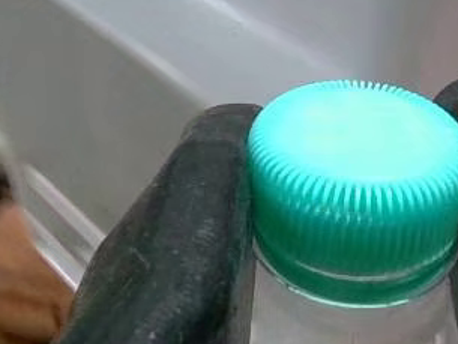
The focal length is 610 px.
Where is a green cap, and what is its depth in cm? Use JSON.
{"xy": [358, 162], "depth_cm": 7.4}
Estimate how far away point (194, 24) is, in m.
0.35
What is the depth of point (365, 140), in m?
0.08
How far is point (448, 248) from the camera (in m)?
0.07
